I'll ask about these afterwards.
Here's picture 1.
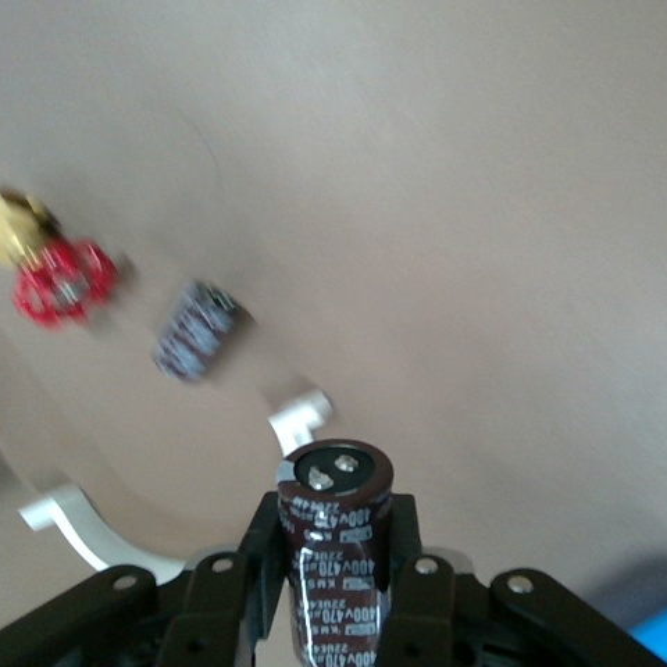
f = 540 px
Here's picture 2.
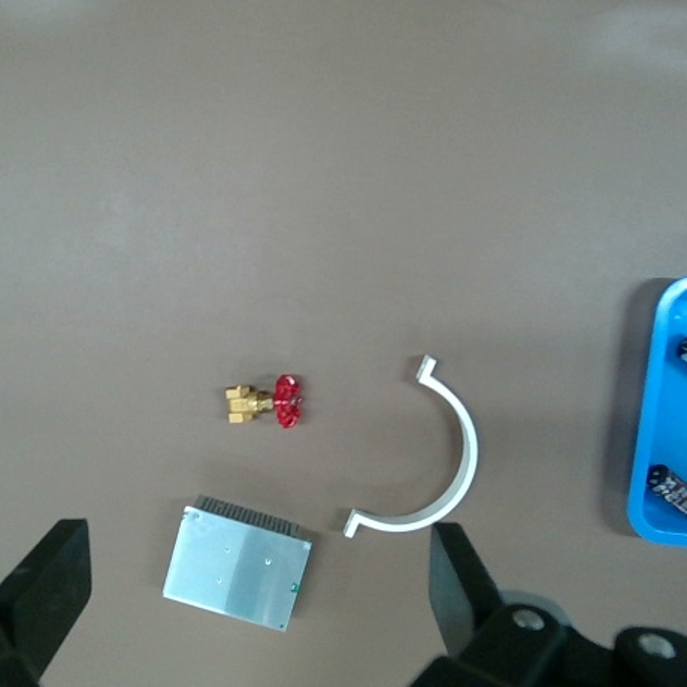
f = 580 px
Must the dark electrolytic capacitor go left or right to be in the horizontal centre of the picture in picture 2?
left
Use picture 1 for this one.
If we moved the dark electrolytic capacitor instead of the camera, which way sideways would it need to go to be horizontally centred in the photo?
right
